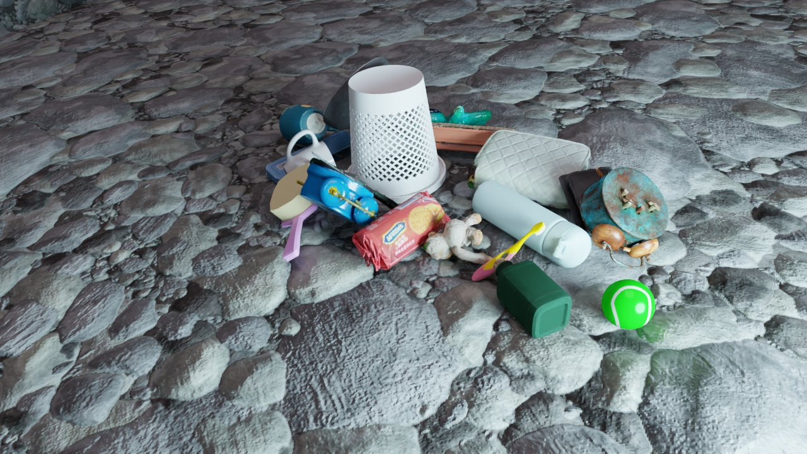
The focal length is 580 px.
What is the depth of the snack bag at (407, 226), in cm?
92.7
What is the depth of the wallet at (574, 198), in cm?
93.6
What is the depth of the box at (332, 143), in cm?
120.5
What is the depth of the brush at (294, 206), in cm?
99.9
